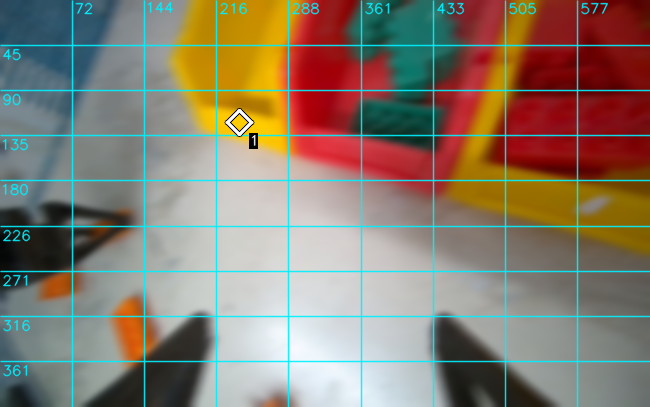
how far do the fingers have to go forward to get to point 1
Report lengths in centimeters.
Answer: 16.1
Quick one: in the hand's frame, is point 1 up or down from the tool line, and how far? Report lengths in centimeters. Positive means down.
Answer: -5.2
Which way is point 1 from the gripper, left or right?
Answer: left
